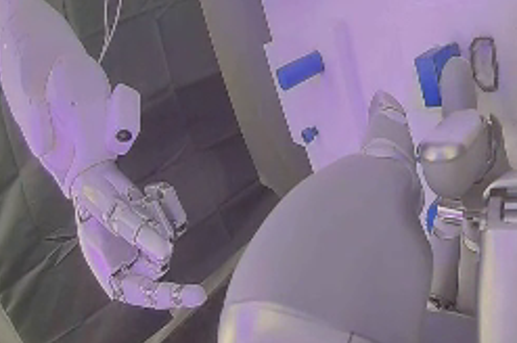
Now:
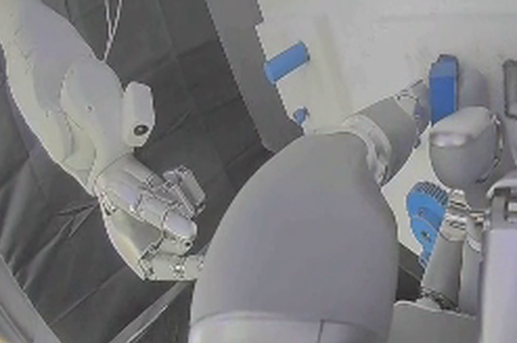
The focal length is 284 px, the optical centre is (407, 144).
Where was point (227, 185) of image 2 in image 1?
[220, 223]
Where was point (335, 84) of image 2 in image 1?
[351, 94]
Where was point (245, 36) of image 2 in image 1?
[251, 60]
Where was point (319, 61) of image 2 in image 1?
[334, 70]
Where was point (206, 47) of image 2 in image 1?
[205, 83]
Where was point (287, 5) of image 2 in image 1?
[301, 17]
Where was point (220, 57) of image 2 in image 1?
[219, 95]
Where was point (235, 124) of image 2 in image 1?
[232, 164]
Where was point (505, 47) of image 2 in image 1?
out of view
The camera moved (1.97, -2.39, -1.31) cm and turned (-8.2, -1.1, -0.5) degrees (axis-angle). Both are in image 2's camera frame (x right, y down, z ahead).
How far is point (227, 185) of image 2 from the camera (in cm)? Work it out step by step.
Match in image 1: (220, 223)
Lens distortion: too large to triangulate
Estimated depth ≈ 116.2 cm
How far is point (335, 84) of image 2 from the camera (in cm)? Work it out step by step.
Match in image 1: (351, 94)
Lens distortion: too large to triangulate
Estimated depth ≈ 23.1 cm
